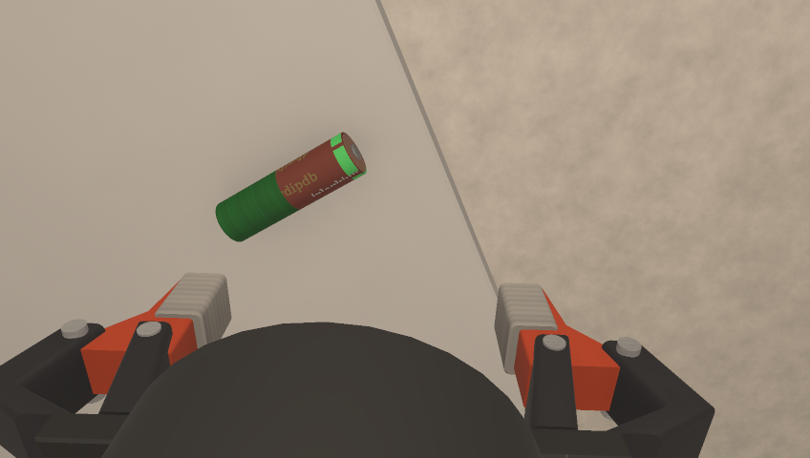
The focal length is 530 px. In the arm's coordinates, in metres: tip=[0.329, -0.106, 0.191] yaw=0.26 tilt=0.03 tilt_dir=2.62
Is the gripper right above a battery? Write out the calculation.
Battery: pixel (290, 188)
Spot straight below the gripper: (391, 157)
Error right in the image ≈ -0.043 m
Error up in the image ≈ -0.009 m
Image right, in the arm's axes = (cos(yaw), sin(yaw)) = (cos(0.26), sin(0.26)) = (0.966, 0.257)
Image up, in the arm's axes = (-sin(yaw), cos(yaw)) = (-0.257, 0.966)
Move = error right * image right + error up * image up = -0.043 * (0.966, 0.257) + (-0.009) * (-0.257, 0.966) = (-0.039, -0.020) m
New position = tip + move = (0.329, -0.106) + (-0.039, -0.020) = (0.290, -0.126) m
Distance to move = sqrt((-0.039)^2 + (-0.020)^2) = 0.044 m
Lined up (within 0.02 m)? 0.044 >= 0.02, so no
